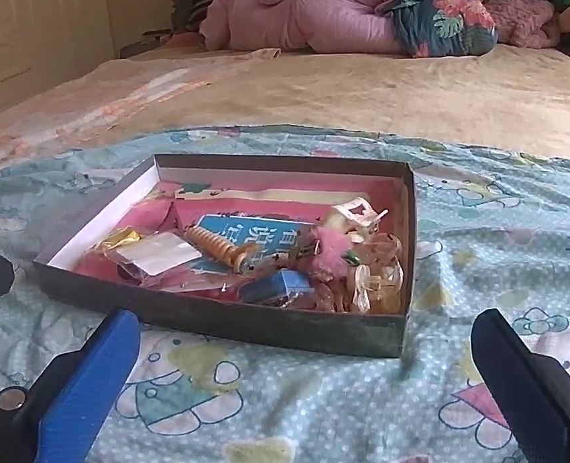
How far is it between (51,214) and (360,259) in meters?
0.39

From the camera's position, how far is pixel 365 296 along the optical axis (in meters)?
0.26

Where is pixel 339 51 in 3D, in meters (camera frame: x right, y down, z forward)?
(0.173, -0.579, 1.228)

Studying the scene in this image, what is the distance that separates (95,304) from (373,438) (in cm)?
22.7

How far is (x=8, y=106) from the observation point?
2.00m

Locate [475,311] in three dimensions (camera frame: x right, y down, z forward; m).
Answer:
(0.134, 0.059, 0.267)

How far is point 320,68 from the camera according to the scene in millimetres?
1028

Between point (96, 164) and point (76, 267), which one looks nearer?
point (76, 267)

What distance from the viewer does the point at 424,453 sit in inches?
7.52

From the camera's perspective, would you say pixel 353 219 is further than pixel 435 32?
No

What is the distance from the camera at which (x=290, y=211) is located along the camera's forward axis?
0.42 metres

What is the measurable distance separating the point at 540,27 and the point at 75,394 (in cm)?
180.5

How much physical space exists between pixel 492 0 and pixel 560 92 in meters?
0.94

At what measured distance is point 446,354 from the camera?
0.24m

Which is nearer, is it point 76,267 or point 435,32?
point 76,267

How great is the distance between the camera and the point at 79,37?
2402 mm

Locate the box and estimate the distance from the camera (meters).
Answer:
[241, 328], 0.268 meters

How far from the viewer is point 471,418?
19.7 cm
